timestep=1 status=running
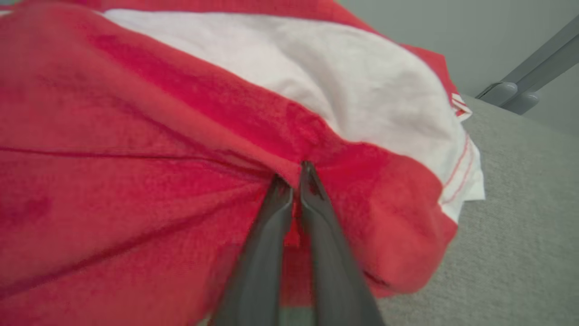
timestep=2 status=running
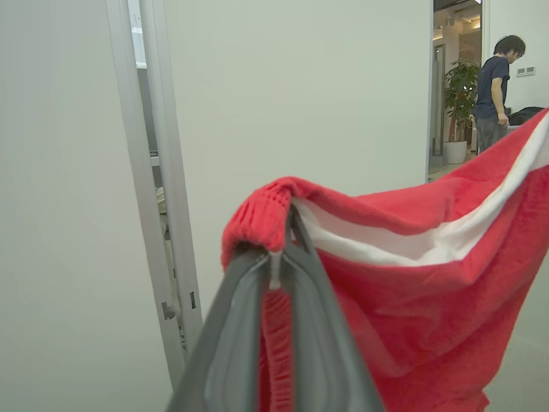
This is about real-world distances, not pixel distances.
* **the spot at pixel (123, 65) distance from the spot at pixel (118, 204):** 8.5 in
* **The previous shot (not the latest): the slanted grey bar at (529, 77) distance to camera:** 15.0 in
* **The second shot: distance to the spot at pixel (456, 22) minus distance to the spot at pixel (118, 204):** 127.8 in
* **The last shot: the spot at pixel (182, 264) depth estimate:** 20.6 in
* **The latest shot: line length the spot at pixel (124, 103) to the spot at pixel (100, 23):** 4.5 in
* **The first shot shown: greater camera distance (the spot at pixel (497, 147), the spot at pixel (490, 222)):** the spot at pixel (497, 147)
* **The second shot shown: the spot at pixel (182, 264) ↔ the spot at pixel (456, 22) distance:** 192.5 in
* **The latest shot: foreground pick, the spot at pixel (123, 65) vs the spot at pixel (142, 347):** the spot at pixel (123, 65)
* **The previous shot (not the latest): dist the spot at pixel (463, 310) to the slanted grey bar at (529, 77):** 19.9 in
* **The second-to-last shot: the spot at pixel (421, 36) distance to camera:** 15.1 in
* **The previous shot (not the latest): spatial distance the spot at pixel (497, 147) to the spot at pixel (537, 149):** 1.7 in
